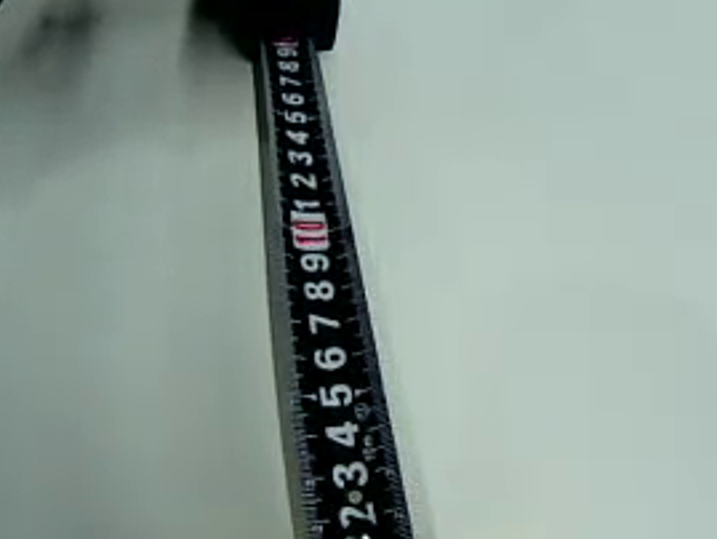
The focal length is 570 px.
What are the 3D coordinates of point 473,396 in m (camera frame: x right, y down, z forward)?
(0.030, 0.033, 0.145)

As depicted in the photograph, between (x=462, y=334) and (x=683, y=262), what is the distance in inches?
3.22

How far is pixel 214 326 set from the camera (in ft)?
0.517

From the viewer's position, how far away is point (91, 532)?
0.127 meters

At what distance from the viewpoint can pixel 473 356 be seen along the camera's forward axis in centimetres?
15.1

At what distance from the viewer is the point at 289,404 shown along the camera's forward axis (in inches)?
5.36

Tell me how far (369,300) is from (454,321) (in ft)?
0.082

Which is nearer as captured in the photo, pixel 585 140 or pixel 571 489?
pixel 571 489

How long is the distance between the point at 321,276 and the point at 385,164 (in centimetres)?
5.4

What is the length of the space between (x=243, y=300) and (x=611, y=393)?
10.8 cm

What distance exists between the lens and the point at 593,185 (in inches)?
7.14

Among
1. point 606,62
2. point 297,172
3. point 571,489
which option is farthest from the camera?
point 606,62

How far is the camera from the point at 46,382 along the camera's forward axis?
0.490 feet

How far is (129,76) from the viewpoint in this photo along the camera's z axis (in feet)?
0.725

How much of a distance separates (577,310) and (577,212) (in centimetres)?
3.7

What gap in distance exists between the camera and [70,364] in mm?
152

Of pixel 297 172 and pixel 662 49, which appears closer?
pixel 297 172

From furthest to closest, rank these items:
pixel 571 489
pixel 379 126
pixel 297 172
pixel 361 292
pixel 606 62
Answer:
1. pixel 606 62
2. pixel 379 126
3. pixel 297 172
4. pixel 361 292
5. pixel 571 489

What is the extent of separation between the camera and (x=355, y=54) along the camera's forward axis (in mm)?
219

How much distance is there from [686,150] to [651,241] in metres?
0.053

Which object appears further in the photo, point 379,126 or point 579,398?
point 379,126

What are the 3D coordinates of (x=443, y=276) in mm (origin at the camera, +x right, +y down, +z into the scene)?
(25, 2, 164)

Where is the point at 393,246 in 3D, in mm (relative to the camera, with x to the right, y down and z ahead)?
(10, -7, 170)
